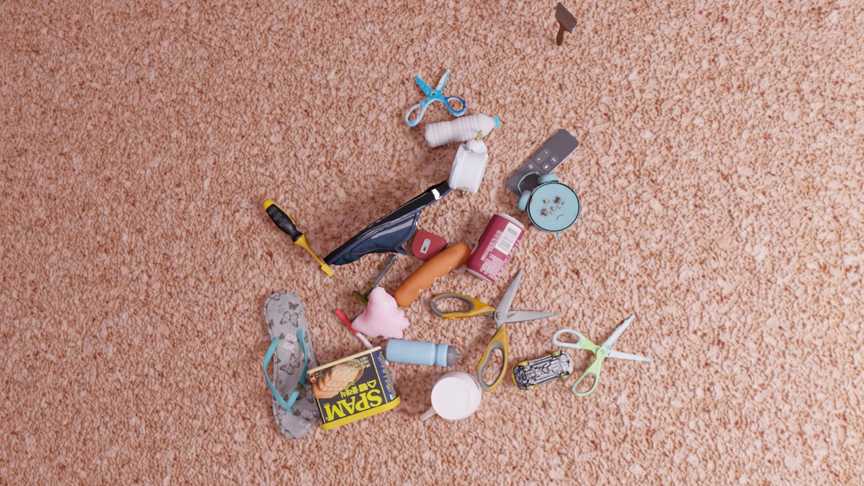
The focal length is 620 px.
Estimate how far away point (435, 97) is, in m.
1.15
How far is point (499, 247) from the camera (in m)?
1.04
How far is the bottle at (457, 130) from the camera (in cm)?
113.3
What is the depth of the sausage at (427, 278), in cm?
110.3
